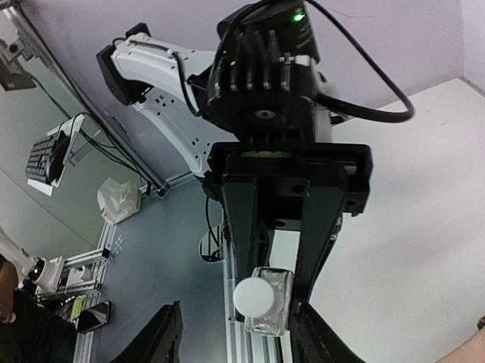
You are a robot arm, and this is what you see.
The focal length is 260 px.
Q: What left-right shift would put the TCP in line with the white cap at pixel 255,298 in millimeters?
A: Right 5 millimeters
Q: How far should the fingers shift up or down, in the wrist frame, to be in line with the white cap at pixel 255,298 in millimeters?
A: Up 8 millimeters
